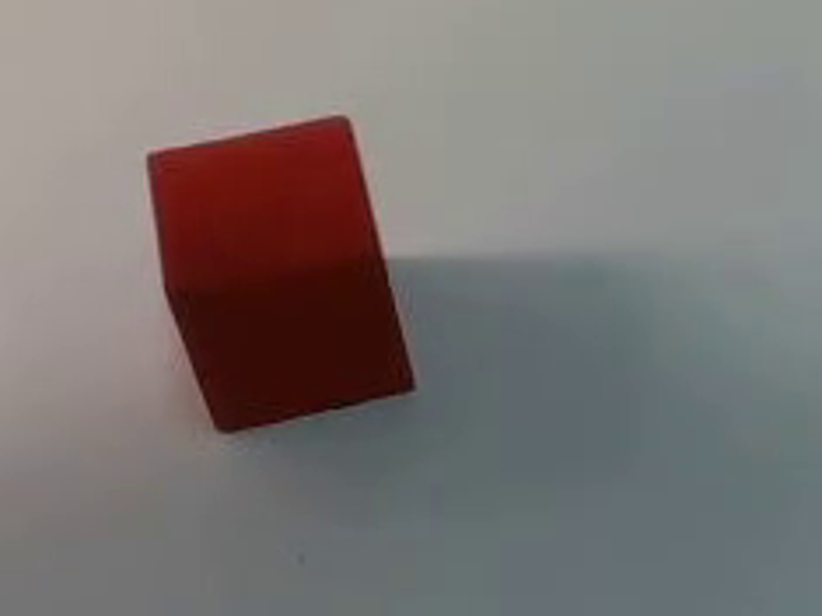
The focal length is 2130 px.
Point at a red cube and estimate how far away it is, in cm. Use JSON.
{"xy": [271, 246], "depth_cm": 48.3}
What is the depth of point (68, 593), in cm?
48.0
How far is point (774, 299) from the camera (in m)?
0.532
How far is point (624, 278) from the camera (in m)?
0.540
